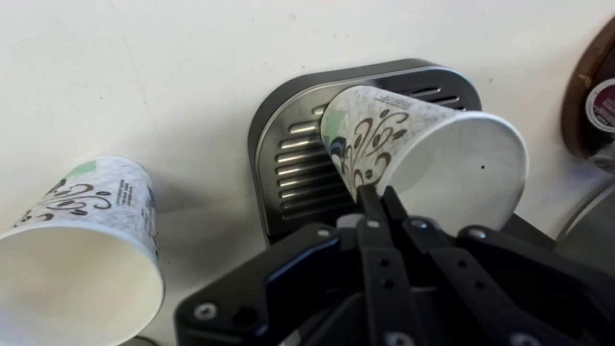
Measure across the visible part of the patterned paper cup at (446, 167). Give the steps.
Real span ~ 12.5 cm
Edge pixels: (323, 139), (524, 186)
Span in the image = sqrt((524 - 323)**2 + (186 - 139)**2) = 206 px
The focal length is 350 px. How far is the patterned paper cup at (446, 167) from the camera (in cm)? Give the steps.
Distance = focal length * real span / span in the image = 350 * 12.5 / 206 = 21.2 cm
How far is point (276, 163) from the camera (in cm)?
26.9
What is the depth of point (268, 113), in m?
0.260
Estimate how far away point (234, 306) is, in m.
0.087
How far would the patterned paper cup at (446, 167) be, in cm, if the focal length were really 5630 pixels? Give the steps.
Distance = focal length * real span / span in the image = 5630 * 12.5 / 206 = 341.6 cm
